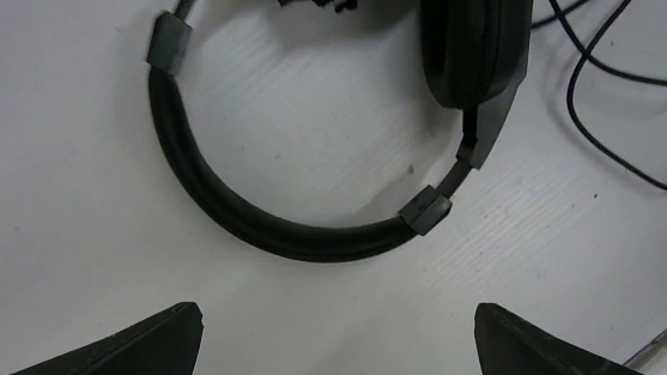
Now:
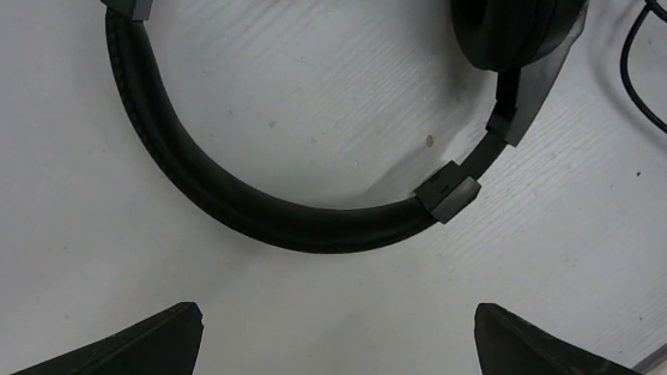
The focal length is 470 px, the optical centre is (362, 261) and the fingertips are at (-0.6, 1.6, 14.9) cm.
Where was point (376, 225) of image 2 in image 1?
[366, 238]
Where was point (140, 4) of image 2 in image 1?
[175, 63]
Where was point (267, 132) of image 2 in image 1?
[273, 163]
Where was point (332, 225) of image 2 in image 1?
[328, 239]
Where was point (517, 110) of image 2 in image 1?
[478, 139]
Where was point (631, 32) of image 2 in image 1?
[573, 77]
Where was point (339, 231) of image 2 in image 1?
[334, 243]
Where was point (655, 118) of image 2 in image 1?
[604, 147]
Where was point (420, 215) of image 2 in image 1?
[403, 229]
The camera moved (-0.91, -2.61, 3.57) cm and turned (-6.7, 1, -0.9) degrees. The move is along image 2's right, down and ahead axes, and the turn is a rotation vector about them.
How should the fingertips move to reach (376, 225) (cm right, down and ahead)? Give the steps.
Same point in image 1: (366, 238)
Lens distortion: small
Corrected for the turn = (366, 238) rotated by (6.7, -1, 0.9) degrees = (359, 182)
Parallax in y = 182 - 225 = -43 px
Pixels from centre = 182 - 261 = -79 px
Depth = (focal length * move down - pixels from centre * move ahead) / parallax = (470 * (-2.61) - (-79) * 3.57) / (-43) = (-1226.7 - (-282.03)) / (-43) = -944.67 / (-43) = 22.0 cm
Right of the camera = (x - centre x) * depth / focal length = (376 - 362) * 22.0 / 470 = 0.7 cm
Down from the camera = (y - centre y) * depth / focal length = (225 - 261) * 22.0 / 470 = -1.7 cm
From the fingertips = (right, down, depth) - fingertips = (0.7, -1.7, 22.0) - (-0.6, 1.6, 14.9) = (1.3, -3.3, 7.1) cm
Between the fingers? no
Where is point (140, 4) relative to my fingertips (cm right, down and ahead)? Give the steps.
Same point in image 1: (175, 63)
Lens distortion: small
Corrected for the turn = (175, 63) rotated by (6.7, -1, 0.9) degrees = (158, -10)
Parallax in x = 158 - 140 = 18 px
Pixels from centre = 158 - 362 = -204 px
Depth = (focal length * move right - pixels from centre * move ahead) / parallax = (470 * (-0.91) - (-204) * 3.57) / 18 = (-427.7 - (-728.28)) / 18 = 300.58 / 18 = 16.7 cm
Right of the camera: about -8.0 cm
Down from the camera: about -9.3 cm
From the fingertips = (right, down, depth) - fingertips = (-8.0, -9.3, 16.7) - (-0.6, 1.6, 14.9) = (-7.4, -10.9, 1.8) cm
Between the fingers? no
